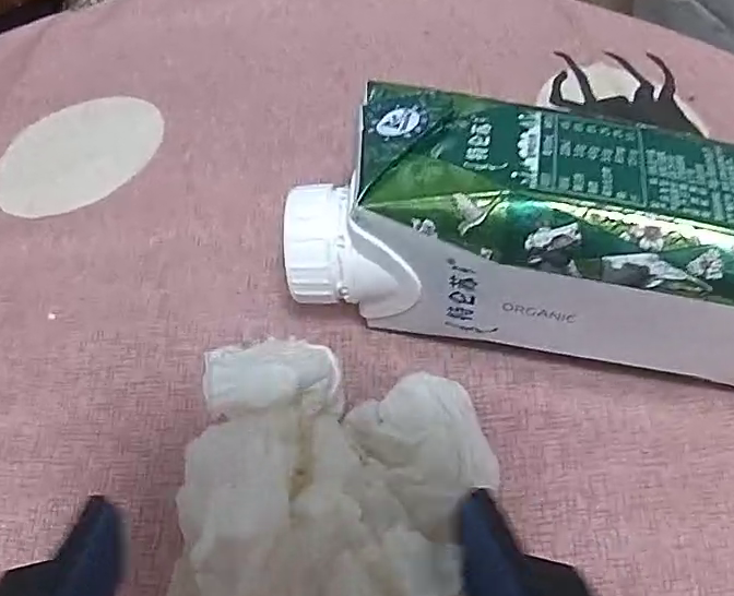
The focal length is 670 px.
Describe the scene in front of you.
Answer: A green and white drink carton with a white screw cap lies on its side on a pink cloth with pale oval spots. A crumpled white tissue sits in front of it, between the dark tips of your gripper.
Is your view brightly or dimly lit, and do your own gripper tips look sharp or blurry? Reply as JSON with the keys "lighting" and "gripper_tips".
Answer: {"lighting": "bright", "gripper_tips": "blurry"}
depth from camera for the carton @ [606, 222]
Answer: The depth is 127 mm.
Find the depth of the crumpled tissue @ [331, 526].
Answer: Maybe 105 mm.
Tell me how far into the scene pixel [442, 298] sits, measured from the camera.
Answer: The depth is 148 mm.
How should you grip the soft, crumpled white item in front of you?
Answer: Close gently around its sides.
